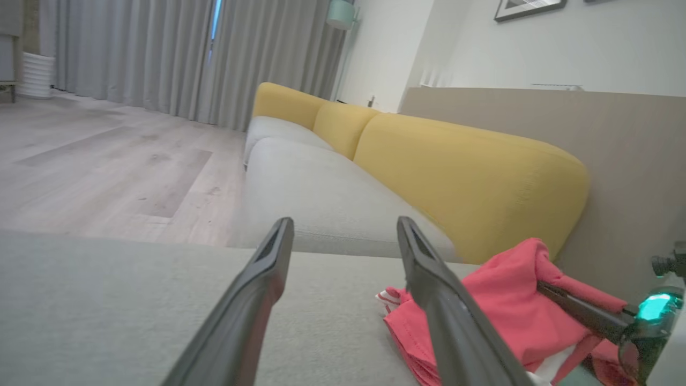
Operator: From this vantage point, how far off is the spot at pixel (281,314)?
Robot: 254 millimetres
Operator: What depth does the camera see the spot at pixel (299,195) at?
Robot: 670 millimetres
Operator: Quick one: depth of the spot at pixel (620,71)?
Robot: 919 millimetres
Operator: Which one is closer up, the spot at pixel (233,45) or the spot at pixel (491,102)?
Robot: the spot at pixel (491,102)
